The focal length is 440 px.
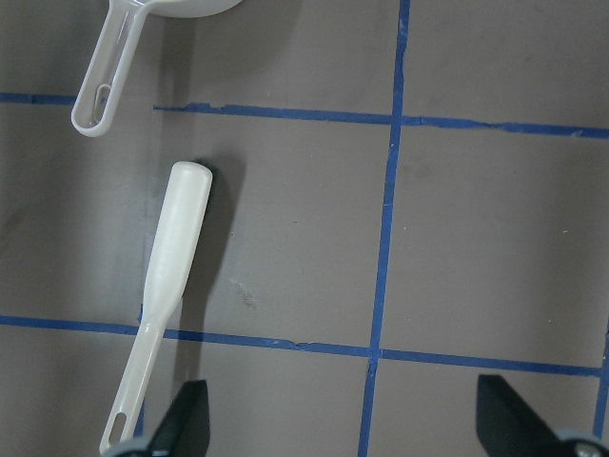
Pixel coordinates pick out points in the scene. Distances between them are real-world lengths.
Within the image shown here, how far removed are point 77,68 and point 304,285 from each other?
32.6 centimetres

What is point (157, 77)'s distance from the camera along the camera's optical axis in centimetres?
45.4

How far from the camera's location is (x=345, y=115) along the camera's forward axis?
445mm

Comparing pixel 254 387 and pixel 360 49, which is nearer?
pixel 360 49

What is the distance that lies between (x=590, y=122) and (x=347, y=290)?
29.1 cm

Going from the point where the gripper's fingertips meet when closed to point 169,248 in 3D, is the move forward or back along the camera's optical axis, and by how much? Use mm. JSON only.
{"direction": "forward", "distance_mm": 249}

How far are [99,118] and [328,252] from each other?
24.6cm

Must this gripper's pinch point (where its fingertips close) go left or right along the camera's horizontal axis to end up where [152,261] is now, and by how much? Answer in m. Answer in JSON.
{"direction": "left", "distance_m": 0.155}

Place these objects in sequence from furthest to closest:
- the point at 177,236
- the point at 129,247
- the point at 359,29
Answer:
the point at 129,247
the point at 359,29
the point at 177,236

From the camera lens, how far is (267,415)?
0.47 m

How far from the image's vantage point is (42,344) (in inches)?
18.89

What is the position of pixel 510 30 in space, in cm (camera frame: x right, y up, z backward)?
(19.9, 19.3, -43.0)

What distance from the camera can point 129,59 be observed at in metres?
0.38

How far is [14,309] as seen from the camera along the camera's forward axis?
0.48m

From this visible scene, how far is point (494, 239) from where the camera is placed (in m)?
0.45

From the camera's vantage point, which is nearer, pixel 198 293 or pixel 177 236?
pixel 177 236

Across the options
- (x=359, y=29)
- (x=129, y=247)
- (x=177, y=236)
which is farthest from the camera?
(x=129, y=247)

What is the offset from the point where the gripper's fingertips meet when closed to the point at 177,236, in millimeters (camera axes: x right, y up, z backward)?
(-131, 50, -248)

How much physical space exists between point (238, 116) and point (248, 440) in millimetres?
342

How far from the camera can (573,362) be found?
44.9 centimetres

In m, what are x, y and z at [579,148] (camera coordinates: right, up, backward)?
(0.268, 0.079, -0.434)

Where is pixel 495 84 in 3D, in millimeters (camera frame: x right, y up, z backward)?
(185, 142, -434)

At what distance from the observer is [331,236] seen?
454 mm

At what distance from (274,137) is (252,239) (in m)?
0.11

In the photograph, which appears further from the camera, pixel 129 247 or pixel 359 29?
pixel 129 247

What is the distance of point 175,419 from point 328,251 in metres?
0.34

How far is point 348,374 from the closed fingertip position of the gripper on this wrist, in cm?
31.9
